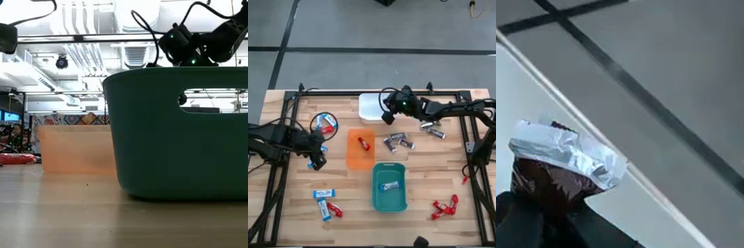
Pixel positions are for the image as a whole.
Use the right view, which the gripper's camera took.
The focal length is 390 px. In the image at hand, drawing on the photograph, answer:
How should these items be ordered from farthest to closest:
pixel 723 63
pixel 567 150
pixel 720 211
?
1. pixel 723 63
2. pixel 720 211
3. pixel 567 150

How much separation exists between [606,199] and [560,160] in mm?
113

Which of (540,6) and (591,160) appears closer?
(591,160)

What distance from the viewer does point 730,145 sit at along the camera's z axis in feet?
5.792

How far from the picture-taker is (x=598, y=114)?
1.611 metres

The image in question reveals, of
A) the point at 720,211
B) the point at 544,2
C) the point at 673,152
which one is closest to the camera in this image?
the point at 720,211

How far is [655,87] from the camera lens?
1.856 m

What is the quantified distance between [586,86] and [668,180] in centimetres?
52.5

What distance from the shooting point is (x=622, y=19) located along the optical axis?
2135 millimetres

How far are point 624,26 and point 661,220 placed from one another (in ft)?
6.534

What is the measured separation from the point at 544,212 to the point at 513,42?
5.703 ft

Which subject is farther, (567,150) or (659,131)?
(659,131)

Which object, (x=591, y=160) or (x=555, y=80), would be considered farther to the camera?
(x=555, y=80)

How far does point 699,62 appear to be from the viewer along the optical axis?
82.83 inches

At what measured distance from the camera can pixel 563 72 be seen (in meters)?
1.699

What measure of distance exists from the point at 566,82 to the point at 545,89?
4.874ft

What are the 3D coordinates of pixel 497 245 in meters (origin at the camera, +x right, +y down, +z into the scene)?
(-0.023, 0.023, 0.069)

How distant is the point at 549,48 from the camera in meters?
1.779

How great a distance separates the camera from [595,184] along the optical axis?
0.099m

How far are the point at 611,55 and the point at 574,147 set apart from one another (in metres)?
1.835

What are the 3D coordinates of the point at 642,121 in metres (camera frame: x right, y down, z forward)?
(0.083, -0.009, 1.671)

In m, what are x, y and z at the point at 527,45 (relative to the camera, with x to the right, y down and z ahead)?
(-0.419, -0.359, 1.737)

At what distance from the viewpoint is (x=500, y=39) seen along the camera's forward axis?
0.328 m
